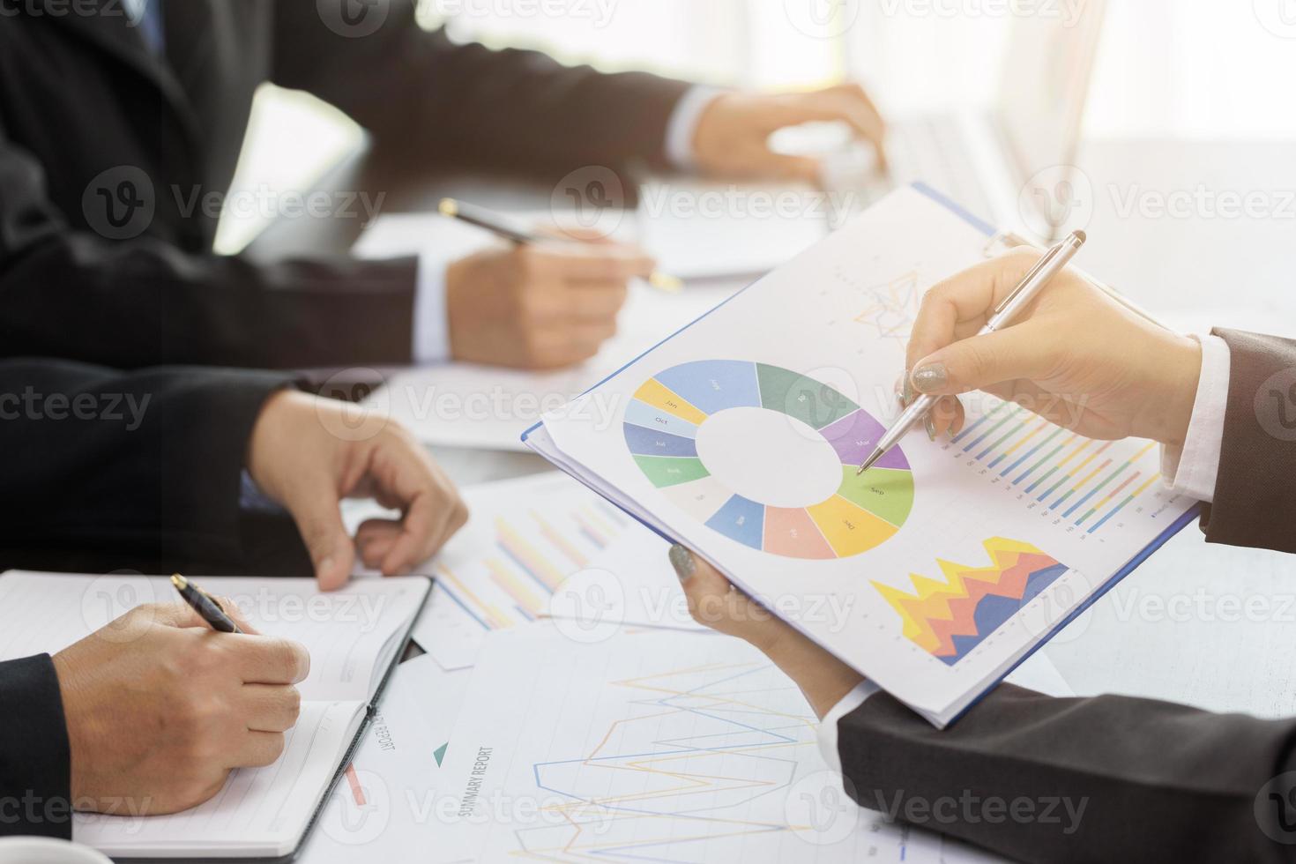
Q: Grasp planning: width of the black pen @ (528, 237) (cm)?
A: 0.9 cm
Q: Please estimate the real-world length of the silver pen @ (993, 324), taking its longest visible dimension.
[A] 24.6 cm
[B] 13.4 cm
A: B
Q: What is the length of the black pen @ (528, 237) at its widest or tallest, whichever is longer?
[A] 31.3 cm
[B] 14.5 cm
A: B
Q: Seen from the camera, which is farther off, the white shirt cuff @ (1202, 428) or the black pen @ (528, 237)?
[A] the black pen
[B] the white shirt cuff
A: A
